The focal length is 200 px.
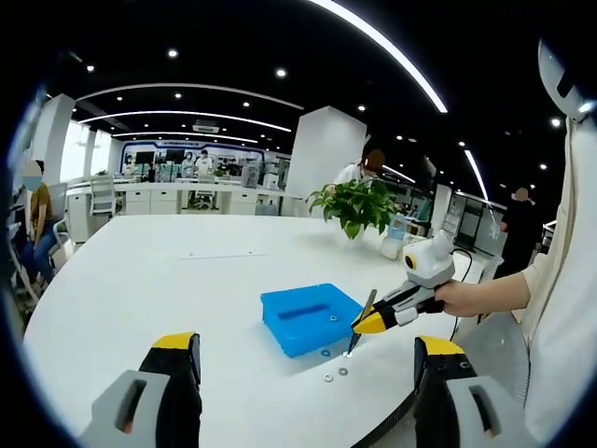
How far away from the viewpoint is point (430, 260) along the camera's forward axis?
0.244 m

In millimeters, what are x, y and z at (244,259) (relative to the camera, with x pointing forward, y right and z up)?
(579, -197, -53)

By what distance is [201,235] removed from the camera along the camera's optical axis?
0.679 meters

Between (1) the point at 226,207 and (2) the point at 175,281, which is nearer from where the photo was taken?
(2) the point at 175,281

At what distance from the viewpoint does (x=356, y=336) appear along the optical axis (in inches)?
11.24

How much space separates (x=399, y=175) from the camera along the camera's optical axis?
15.317ft

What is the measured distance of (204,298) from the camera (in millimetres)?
356

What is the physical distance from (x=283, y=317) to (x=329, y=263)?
34.8 cm

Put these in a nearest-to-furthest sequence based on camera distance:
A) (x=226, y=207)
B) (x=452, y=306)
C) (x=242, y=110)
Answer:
(x=452, y=306)
(x=226, y=207)
(x=242, y=110)

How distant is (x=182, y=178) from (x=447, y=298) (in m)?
5.281

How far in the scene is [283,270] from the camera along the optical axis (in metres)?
0.561

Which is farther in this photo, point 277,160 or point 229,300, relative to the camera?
point 277,160

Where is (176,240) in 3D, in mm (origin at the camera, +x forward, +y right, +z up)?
(587, -470, 5)

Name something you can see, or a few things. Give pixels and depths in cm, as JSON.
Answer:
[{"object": "potted plant", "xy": [359, 206], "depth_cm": 74.1}]

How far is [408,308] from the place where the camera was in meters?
0.241

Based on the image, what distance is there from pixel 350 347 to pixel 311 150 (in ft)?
10.708

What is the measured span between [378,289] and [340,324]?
0.280 m

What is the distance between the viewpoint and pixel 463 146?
8.485 ft
